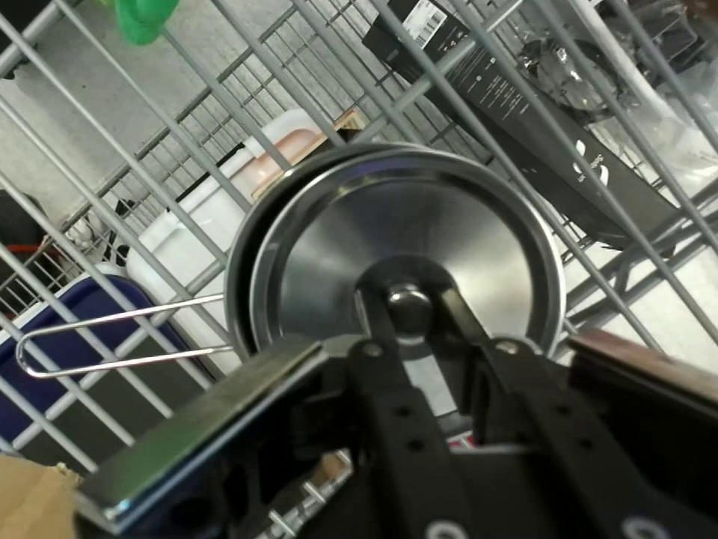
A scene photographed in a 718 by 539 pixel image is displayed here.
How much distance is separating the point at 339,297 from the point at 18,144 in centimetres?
88.6

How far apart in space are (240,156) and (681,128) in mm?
497

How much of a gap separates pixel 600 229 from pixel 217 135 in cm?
55.2

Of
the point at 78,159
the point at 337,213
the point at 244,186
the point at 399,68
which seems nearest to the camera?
the point at 337,213

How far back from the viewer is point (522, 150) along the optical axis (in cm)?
69.8

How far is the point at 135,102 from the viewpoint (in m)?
0.856

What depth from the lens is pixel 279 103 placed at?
78.9cm

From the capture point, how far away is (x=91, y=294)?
23.88 inches

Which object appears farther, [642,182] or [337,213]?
[642,182]

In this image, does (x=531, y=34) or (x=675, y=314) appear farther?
(x=675, y=314)

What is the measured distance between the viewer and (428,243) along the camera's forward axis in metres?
0.191

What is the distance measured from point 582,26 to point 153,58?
611 millimetres

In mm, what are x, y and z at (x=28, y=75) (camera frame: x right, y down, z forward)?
(-522, -307, 832)

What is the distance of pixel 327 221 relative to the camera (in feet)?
0.608

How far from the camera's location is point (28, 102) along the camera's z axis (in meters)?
0.841

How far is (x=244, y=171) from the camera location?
0.595m

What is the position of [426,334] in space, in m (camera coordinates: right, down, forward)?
(0.021, 0.021, 0.178)
